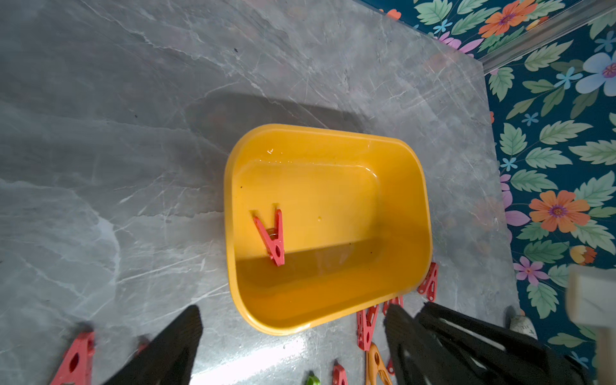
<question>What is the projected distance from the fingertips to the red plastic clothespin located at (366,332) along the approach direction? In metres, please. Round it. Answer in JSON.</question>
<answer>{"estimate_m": 0.10}</answer>
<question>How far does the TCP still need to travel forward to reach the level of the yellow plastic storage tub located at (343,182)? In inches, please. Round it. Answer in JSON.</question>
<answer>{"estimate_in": 8}</answer>
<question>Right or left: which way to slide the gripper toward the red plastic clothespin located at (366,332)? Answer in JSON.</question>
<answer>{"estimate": "right"}</answer>
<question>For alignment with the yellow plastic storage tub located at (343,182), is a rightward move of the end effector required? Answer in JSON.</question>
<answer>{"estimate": true}</answer>
